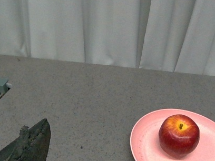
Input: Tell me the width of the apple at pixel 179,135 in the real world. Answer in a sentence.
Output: The span of the apple at pixel 179,135 from edge to edge is 74 mm.
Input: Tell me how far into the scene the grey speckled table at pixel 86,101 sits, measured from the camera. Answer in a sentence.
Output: The distance from the camera to the grey speckled table at pixel 86,101 comes out to 580 mm.
